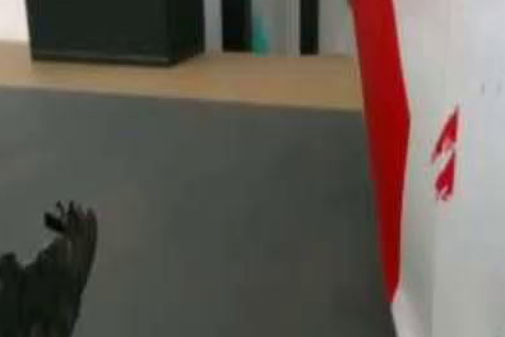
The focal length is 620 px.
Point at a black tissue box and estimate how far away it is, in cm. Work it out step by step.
Position in the image: (133, 12)
Edges: (27, 11), (203, 11)
Span in pixels = 203 - 27 = 176 px
Real span ≈ 22.9 cm
Depth = focal length * real span / span in pixels = 620 * 22.9 / 176 = 80.7 cm
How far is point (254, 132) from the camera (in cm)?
57.2
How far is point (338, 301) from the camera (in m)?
0.34
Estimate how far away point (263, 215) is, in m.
0.43
